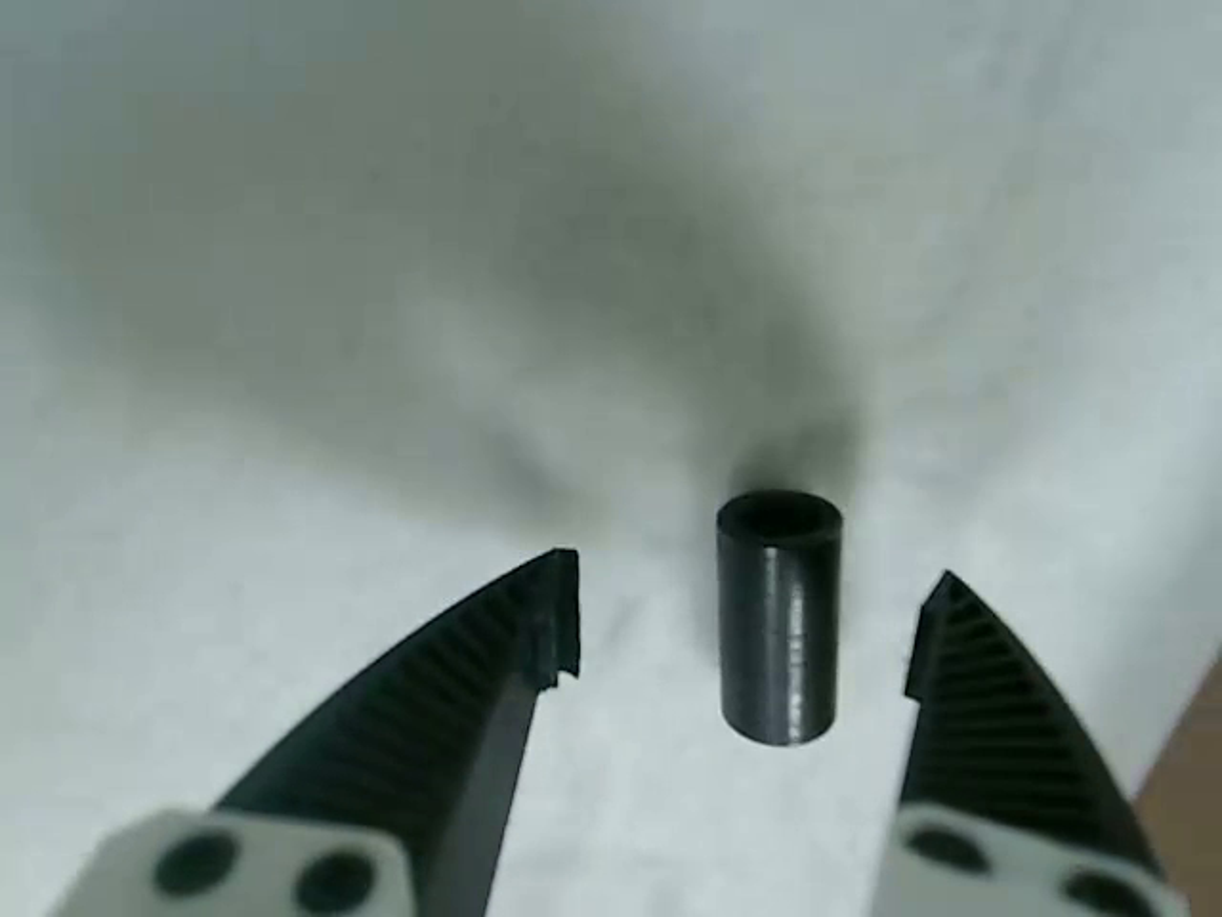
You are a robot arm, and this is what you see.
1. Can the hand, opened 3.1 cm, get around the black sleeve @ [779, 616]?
yes
